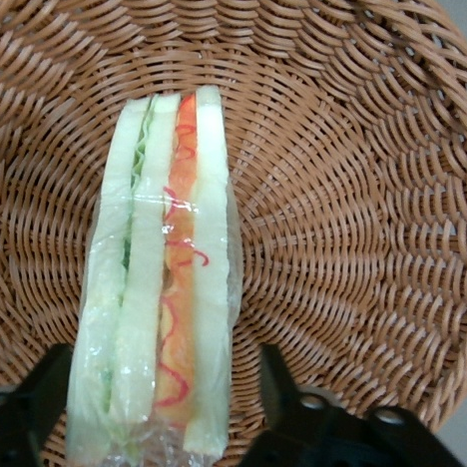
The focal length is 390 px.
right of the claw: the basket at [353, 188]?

Yes.

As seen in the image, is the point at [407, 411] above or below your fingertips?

Below.

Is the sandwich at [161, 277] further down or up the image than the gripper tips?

Up.

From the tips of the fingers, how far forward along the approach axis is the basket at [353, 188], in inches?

2 in.

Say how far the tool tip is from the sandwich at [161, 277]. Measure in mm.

50 mm.

